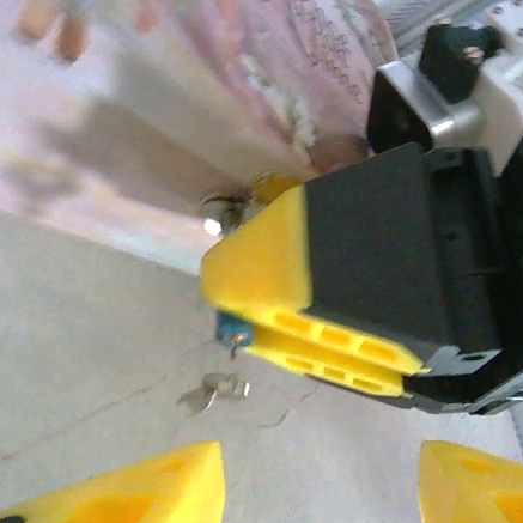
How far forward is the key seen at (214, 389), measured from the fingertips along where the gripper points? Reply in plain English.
Projected onto the approach axis, the distance from the fingertips to the key seen at (214, 389) comes to 9.6 centimetres.

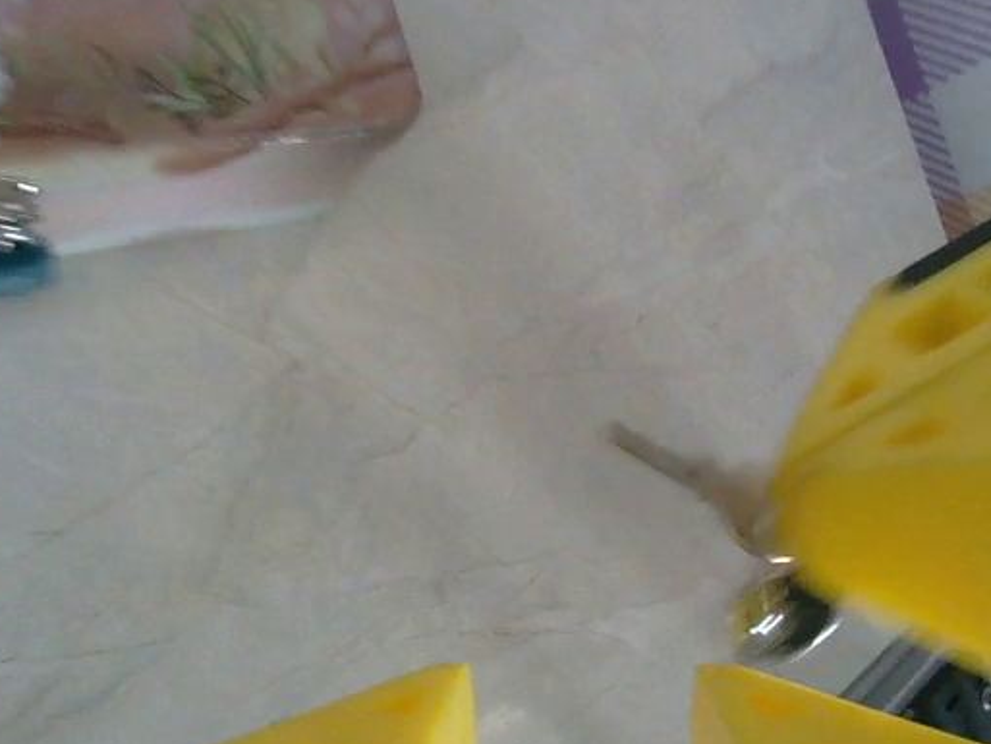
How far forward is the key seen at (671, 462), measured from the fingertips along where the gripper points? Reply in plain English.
Projected onto the approach axis, the distance from the fingertips to the key seen at (671, 462) comes to 27.2 centimetres.

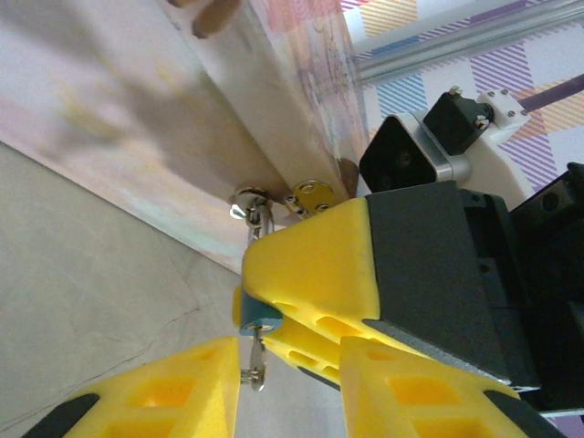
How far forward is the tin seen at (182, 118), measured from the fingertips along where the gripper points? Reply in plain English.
Projected onto the approach axis, the distance from the fingertips to the tin seen at (182, 118) comes to 2.8 centimetres.

